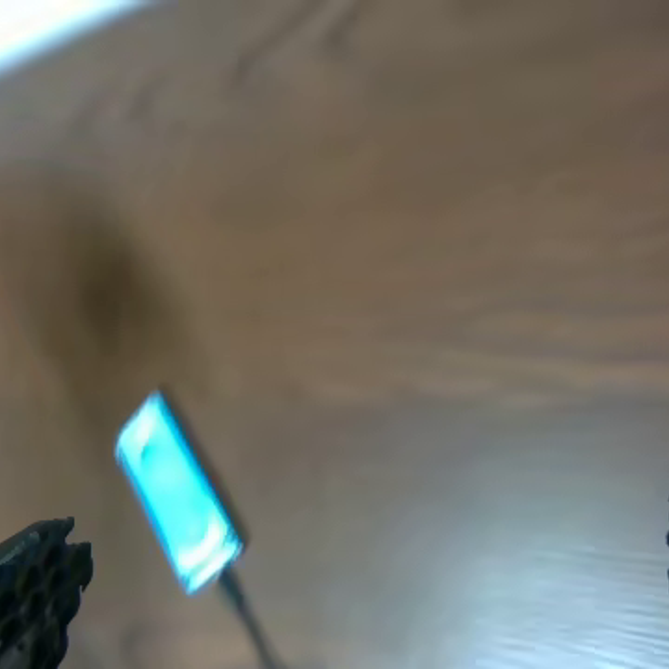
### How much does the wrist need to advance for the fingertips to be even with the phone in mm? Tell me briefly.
Looking down the gripper's axis, the fingertips are behind the phone by 283 mm.

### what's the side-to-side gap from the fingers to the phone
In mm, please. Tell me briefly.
Measured left/right from the fingertips, the phone sits 122 mm to the left.

